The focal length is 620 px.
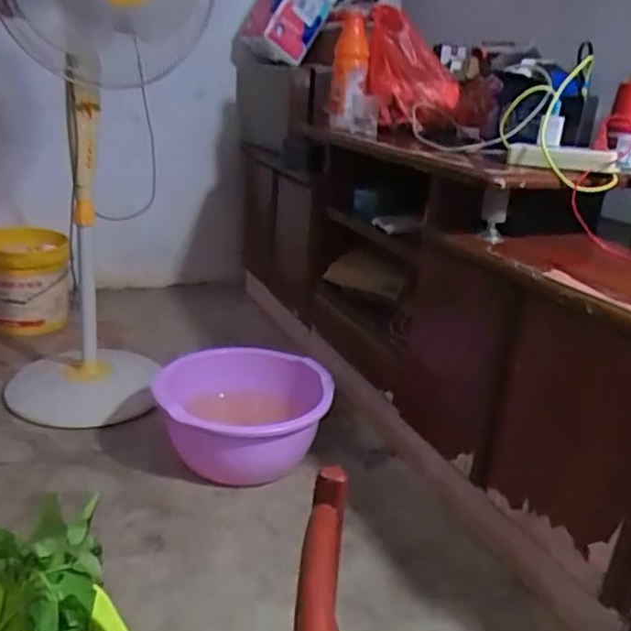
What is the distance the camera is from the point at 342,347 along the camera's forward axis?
1.72m

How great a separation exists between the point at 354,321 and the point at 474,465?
58.1 centimetres

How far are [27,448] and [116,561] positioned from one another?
0.41 metres

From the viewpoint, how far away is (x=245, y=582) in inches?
41.61

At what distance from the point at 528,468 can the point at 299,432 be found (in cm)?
43.3

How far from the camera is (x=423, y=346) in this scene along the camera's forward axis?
4.546 ft

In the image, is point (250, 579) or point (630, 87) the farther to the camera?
point (630, 87)

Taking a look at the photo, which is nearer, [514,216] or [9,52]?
[514,216]

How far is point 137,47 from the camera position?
4.045 feet

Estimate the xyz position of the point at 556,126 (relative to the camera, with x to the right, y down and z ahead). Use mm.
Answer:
(430, -336, 1103)

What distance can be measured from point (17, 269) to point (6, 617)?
1.17 m

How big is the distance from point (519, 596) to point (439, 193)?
0.75 m

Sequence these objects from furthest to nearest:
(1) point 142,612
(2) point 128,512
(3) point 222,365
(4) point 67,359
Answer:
(4) point 67,359 > (3) point 222,365 > (2) point 128,512 > (1) point 142,612

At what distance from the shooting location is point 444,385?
4.412ft

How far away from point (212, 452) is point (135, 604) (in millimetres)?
322

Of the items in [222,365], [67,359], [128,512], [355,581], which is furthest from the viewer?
[67,359]

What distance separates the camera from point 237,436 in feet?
3.85

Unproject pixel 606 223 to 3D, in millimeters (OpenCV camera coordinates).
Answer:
(655, -208, 1392)

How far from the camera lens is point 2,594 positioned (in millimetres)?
747

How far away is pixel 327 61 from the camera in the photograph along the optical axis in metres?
1.83

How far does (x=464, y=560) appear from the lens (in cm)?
109.5

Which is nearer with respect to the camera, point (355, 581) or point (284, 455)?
point (355, 581)

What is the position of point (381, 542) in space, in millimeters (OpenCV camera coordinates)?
(121, 417, 1132)
